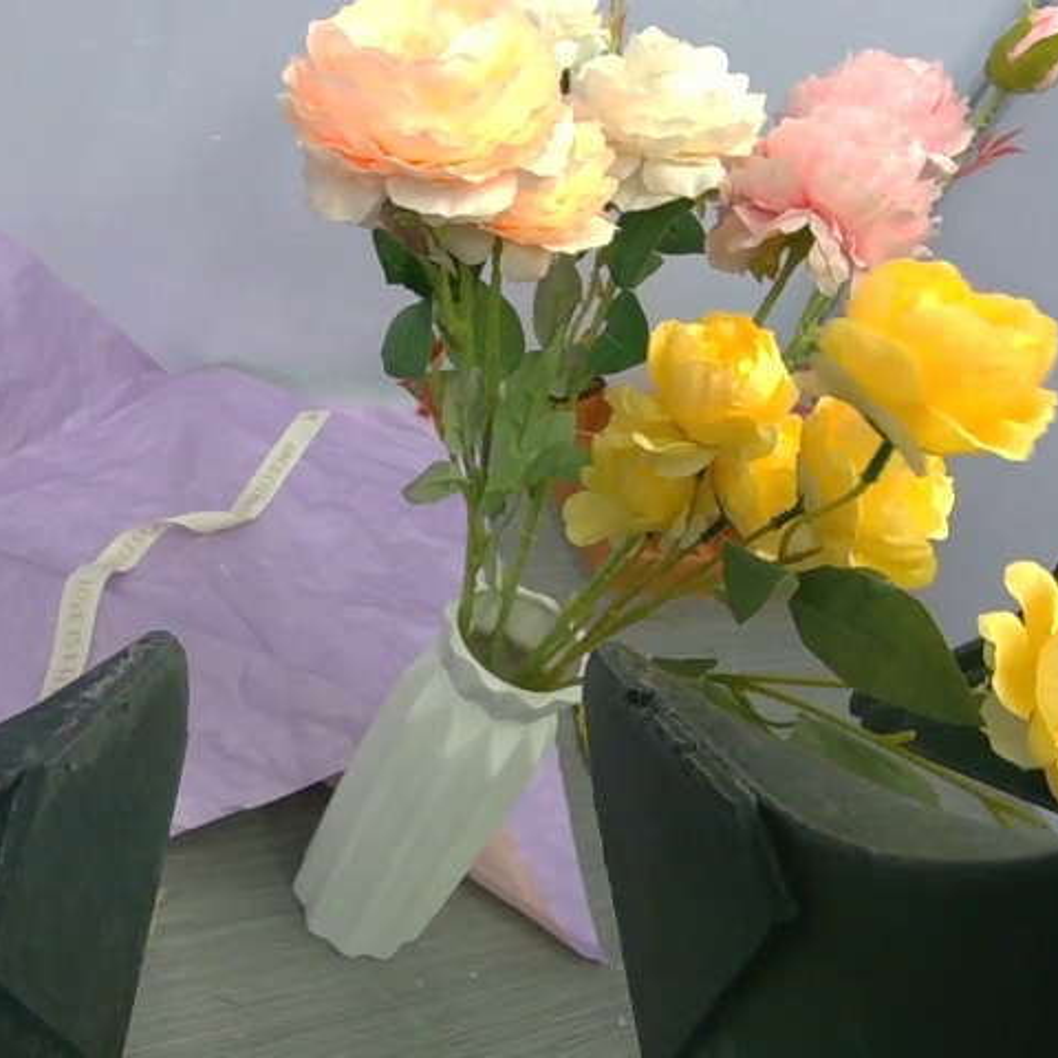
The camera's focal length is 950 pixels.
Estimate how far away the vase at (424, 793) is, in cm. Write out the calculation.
Actual size ≈ 7.8 cm
Opposite edges: (356, 750), (492, 836)
Size in the image = √((492 − 356)² + (836 − 750)²) = 161 px
Depth = focal length × actual size / size in the image = 950 × 7.8 / 161 = 46.0 cm
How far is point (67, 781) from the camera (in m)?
0.095
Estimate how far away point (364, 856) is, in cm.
48.3
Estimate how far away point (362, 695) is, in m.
0.671
